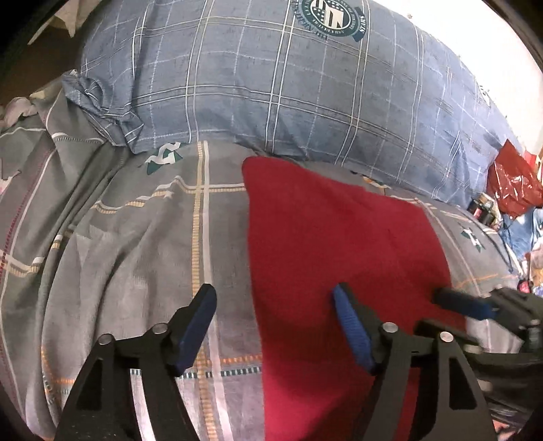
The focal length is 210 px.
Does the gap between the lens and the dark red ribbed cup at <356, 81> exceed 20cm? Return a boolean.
I don't see any dark red ribbed cup in this image.
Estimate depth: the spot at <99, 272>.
14.9cm
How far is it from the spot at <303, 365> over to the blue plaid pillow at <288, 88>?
39.2cm
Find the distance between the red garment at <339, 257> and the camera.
14.1cm
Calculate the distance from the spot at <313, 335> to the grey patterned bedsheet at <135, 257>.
16.8cm
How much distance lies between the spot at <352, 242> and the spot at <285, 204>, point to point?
6.0cm
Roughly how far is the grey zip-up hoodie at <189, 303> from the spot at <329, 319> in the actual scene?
I don't see any grey zip-up hoodie in this image.
